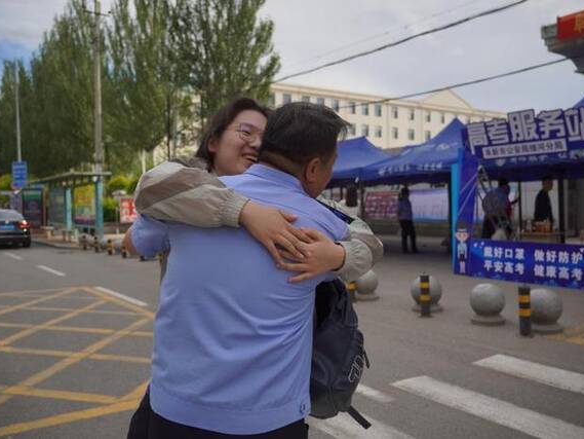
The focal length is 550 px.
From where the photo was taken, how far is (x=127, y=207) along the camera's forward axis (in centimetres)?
2445

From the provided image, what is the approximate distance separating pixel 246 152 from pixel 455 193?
10704 mm

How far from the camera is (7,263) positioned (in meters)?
15.1

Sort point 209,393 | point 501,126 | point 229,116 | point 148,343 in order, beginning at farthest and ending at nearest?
point 501,126 → point 148,343 → point 229,116 → point 209,393

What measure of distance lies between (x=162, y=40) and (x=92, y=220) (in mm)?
8103

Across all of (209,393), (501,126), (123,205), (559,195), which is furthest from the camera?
(123,205)

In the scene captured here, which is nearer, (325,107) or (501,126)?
(325,107)

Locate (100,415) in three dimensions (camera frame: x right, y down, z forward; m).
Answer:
(-1.41, 1.44, 4.02)

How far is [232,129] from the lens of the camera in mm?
1954

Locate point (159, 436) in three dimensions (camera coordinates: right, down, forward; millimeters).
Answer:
(-360, 589, 1494)

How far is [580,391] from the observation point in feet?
15.0

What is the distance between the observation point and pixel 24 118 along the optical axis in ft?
136

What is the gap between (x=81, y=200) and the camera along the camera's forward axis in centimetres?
2339

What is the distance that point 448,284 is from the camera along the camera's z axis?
34.2ft

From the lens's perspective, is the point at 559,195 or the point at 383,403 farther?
the point at 559,195

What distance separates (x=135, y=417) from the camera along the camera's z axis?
5.69 feet

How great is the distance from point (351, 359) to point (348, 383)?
0.07m

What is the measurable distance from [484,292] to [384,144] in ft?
200

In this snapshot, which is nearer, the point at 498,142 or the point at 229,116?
the point at 229,116

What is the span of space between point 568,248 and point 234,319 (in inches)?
370

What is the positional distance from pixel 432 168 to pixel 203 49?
1301cm

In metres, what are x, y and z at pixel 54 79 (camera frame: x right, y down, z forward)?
(-15.11, -8.90, 34.88)

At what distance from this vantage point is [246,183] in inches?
58.3
